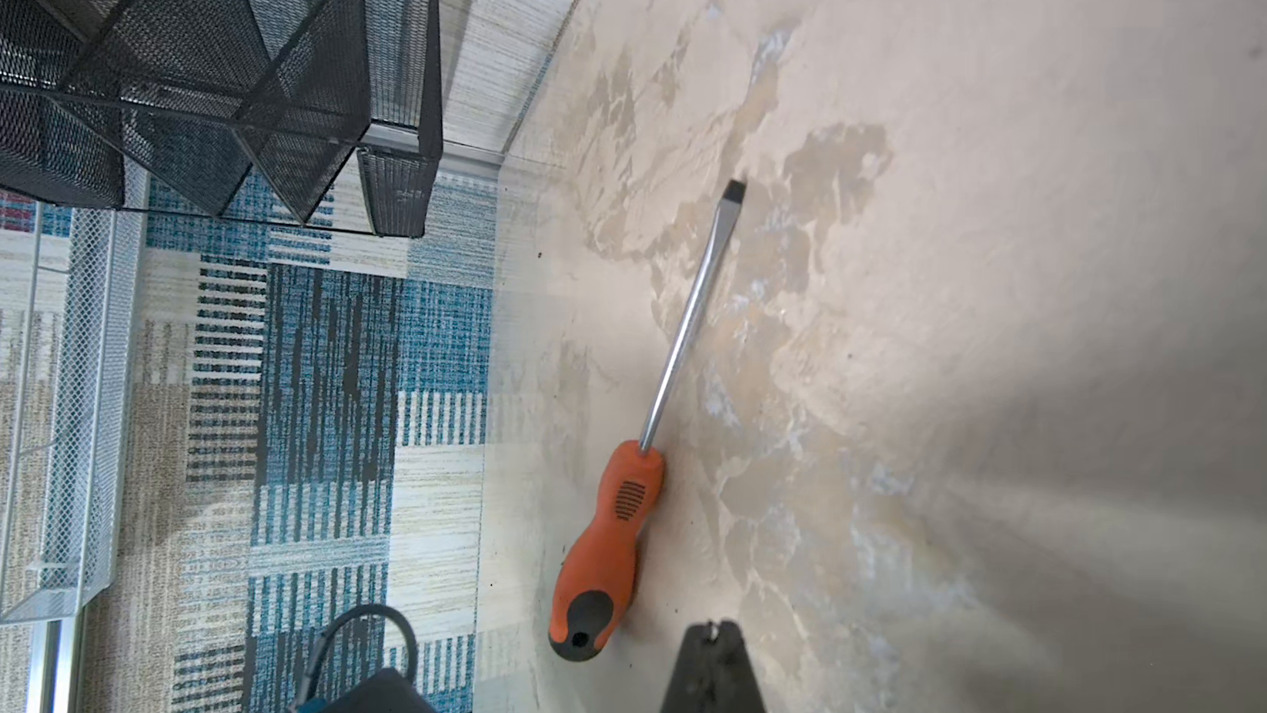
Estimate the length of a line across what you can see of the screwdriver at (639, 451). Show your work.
True size ≈ 19.6 cm
Endpoints: (570, 660), (730, 180)
Apparent size = √((730 - 570)² + (660 - 180)²) = 506 px
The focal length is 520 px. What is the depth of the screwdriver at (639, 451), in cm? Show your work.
Distance from the camera = focal length × true size / apparent size = 520 × 19.6 / 506 = 20.1 cm
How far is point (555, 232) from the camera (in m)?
0.38
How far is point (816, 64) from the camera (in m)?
0.14
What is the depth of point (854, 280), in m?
0.12
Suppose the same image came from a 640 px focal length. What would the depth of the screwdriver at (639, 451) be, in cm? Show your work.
Distance from the camera = focal length × true size / apparent size = 640 × 19.6 / 506 = 24.8 cm
